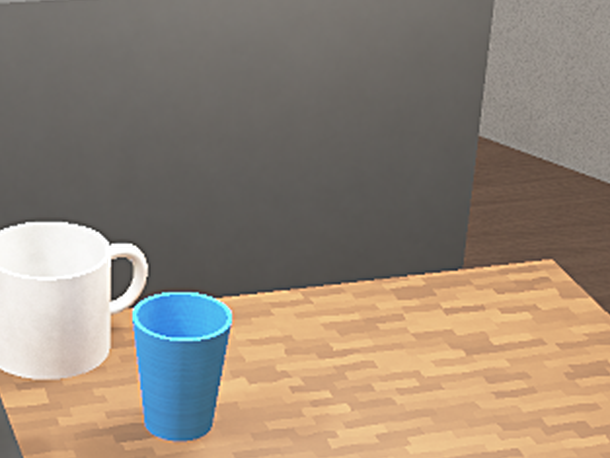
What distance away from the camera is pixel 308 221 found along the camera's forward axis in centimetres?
156.9

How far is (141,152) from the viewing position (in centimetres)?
148.0

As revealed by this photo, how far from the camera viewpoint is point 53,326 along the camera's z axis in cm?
121.5

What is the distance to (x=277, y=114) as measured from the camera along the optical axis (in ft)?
4.952

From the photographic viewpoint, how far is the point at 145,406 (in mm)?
1174
